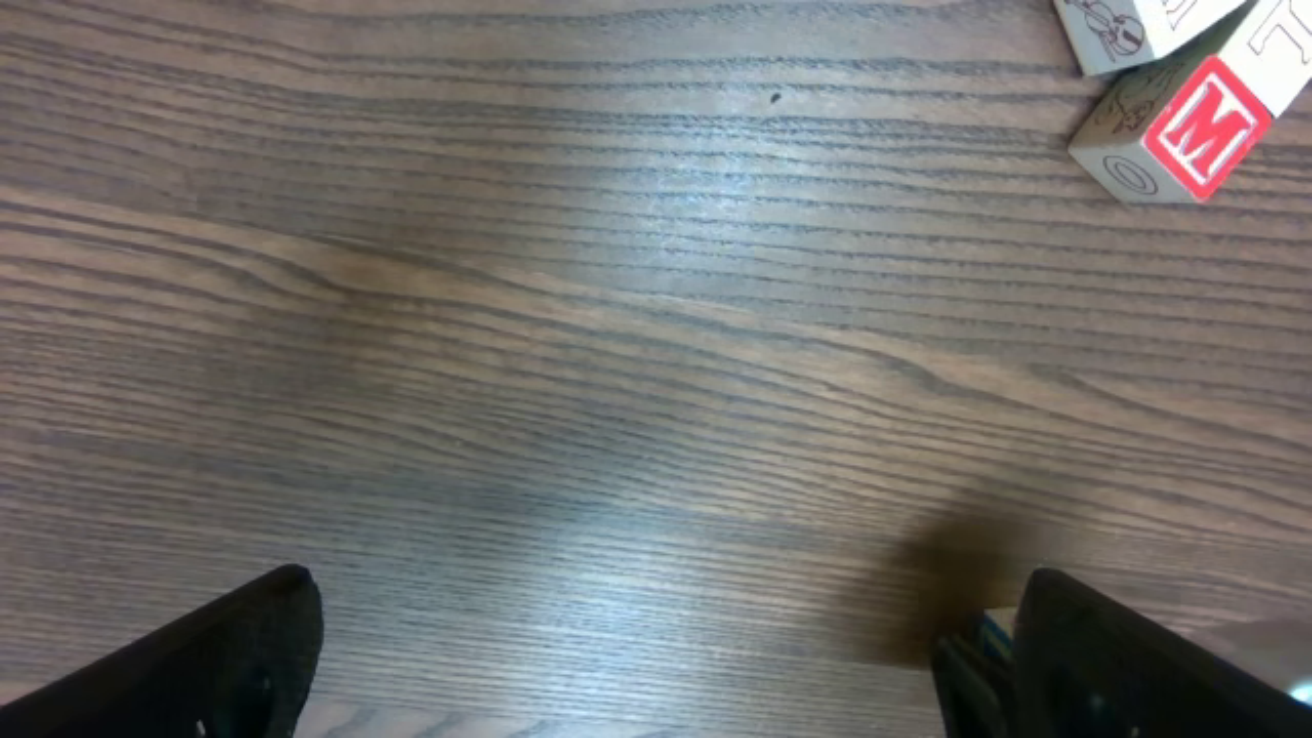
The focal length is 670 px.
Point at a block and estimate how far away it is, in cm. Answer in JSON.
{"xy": [1173, 130], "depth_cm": 18.7}
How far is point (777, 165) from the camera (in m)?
0.21
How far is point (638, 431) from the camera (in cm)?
22.3
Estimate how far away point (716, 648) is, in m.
0.25
